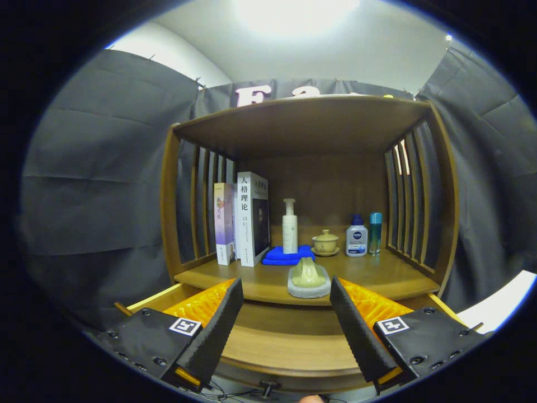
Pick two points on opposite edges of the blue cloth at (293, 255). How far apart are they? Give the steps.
Actual size: about 12.9 cm
Edges: (264, 257), (314, 254)
Apparent size = sqrt((314 - 264)^2 + (257 - 254)^2) = 50 px
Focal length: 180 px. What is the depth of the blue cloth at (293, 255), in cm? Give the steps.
Depth = focal length * actual size / apparent size = 180 * 12.9 / 50 = 46.4 cm
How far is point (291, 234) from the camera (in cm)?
50.7
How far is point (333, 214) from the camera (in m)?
0.589
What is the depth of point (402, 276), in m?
0.303
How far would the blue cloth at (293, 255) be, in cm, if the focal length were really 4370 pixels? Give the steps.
Depth = focal length * actual size / apparent size = 4370 * 12.9 / 50 = 1127.5 cm
